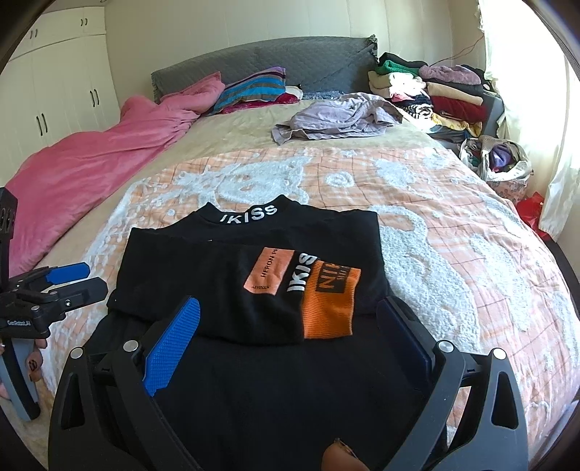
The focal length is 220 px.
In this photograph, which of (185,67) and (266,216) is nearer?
(266,216)

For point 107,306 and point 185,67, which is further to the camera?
point 185,67

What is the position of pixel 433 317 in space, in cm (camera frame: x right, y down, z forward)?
(15.5, 8.5, 18.9)

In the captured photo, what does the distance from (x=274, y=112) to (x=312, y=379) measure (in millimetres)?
1337

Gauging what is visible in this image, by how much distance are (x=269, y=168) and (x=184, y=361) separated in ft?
1.436

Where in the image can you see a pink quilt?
[91,159]

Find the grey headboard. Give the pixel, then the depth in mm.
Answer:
(290, 62), 1470 mm

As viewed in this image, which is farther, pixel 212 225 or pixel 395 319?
pixel 212 225

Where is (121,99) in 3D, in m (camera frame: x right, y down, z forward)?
(-2.019, -1.682, 1.715)

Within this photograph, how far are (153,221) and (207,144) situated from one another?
0.533 m

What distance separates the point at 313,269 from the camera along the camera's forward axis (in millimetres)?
242

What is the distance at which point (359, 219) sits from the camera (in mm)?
306

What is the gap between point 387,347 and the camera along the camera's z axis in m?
0.174

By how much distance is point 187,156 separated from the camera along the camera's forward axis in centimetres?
72.4

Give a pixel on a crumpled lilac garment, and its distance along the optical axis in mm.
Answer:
(337, 120), 699 mm

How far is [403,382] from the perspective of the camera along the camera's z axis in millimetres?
145

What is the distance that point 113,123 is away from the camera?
5.920 feet

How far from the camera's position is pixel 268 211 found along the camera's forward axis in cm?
35.3

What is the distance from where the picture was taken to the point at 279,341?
7.57 inches

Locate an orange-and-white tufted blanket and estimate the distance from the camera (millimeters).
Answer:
(453,225), 297 millimeters

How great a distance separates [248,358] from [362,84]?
208.6cm
